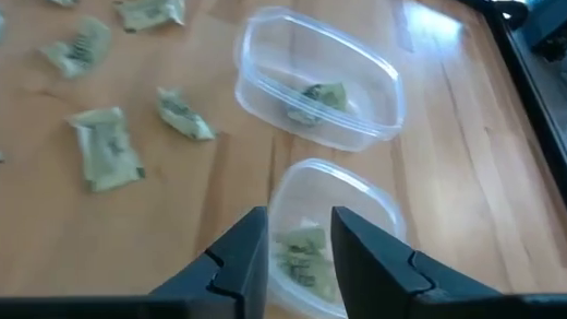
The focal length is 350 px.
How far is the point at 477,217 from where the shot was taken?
33.9 cm

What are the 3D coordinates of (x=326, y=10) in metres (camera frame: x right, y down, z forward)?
(0.050, -0.174, 0.419)

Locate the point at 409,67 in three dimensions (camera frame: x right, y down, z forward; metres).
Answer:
(0.150, -0.110, 0.429)

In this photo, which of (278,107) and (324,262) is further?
(278,107)

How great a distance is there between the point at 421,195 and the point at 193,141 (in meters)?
0.21

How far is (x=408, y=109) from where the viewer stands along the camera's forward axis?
15.08 inches

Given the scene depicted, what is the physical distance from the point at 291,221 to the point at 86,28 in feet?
0.67

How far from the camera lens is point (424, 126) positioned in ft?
1.25

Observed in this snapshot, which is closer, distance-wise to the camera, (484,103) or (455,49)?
(484,103)

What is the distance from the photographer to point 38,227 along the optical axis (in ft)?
0.62

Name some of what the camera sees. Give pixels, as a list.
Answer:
- smaller clear container (325, 243)

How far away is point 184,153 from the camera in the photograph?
0.813ft

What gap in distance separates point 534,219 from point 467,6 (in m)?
0.40

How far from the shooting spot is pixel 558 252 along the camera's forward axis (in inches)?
14.22

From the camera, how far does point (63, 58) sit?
0.24 meters

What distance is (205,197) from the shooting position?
237 millimetres

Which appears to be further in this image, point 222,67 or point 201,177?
point 222,67

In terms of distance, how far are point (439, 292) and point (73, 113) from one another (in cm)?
24.1
